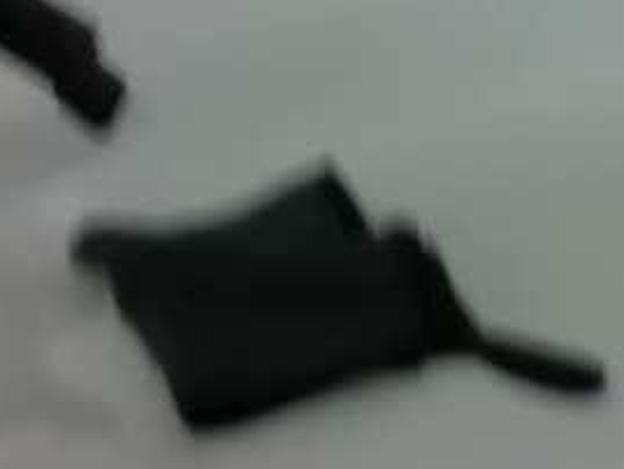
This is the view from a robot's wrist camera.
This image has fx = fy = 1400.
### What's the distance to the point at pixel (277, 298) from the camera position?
About 432 mm

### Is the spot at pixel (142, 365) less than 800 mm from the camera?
Yes

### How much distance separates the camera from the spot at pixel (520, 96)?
About 559 mm

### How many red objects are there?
None

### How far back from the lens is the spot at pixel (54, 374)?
About 438 mm

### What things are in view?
A dark object with a thin protruding end, and a gripper tip

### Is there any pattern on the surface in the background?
No, it looks plain grey with no clear pattern.

